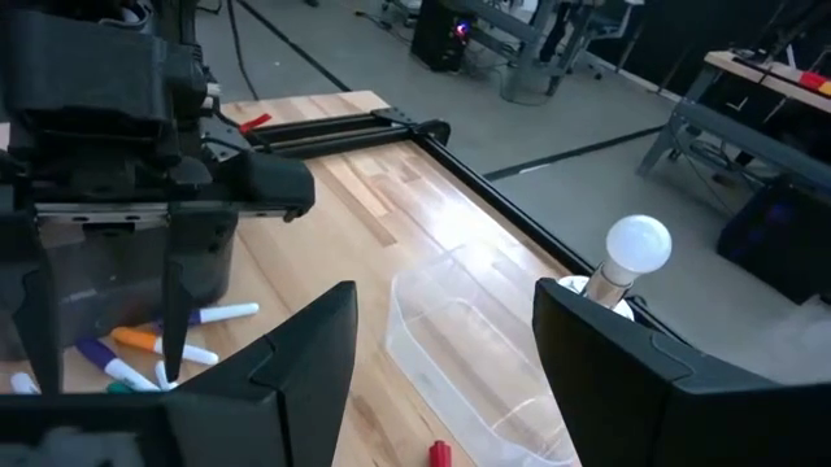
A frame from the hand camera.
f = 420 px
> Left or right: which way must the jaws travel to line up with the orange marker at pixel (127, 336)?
left
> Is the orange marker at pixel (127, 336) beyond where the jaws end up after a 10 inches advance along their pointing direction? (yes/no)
no
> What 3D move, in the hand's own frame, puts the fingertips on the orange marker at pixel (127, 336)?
left by 9.8 inches, down by 5.9 inches, forward by 7.8 inches
